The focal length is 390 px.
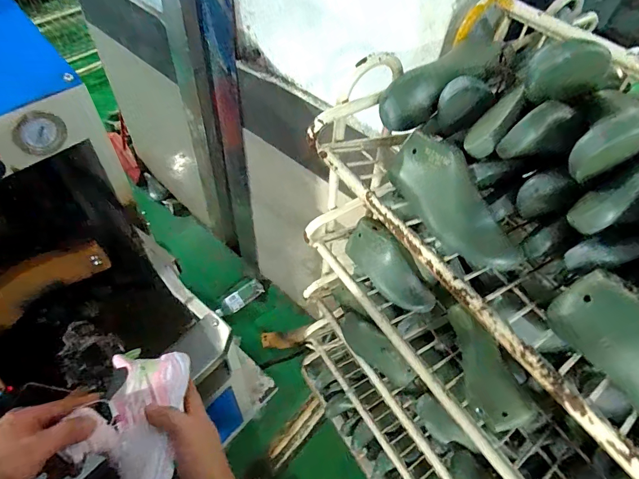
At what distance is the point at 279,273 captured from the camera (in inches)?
73.47

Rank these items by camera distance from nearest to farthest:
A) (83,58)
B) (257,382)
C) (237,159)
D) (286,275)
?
1. (257,382)
2. (237,159)
3. (286,275)
4. (83,58)

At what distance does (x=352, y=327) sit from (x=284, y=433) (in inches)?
30.74

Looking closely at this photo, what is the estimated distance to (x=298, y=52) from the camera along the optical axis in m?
1.063

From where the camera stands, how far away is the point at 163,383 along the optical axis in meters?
0.475

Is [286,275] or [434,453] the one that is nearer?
[434,453]

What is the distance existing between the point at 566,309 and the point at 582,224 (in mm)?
83

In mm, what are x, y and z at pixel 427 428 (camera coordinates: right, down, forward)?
(200, 347, 712)

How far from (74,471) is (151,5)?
1.203 m

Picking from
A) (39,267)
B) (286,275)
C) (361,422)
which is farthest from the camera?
(286,275)

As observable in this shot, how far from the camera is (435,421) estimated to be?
70.6 cm

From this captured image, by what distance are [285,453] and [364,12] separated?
4.518 feet

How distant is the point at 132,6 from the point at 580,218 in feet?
4.459

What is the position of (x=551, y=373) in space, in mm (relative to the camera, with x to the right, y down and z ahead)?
(205, 119, 342)

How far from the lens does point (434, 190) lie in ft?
1.457

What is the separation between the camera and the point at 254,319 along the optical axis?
1649 millimetres

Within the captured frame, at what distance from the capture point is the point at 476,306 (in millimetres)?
387

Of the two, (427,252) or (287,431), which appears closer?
(427,252)

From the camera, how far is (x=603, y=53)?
37.1cm

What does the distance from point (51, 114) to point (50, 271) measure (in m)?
0.256

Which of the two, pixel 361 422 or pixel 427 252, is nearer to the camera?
pixel 427 252

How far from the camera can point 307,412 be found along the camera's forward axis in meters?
1.385

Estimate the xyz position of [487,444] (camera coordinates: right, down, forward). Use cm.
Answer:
(21.9, 26.7, 50.2)
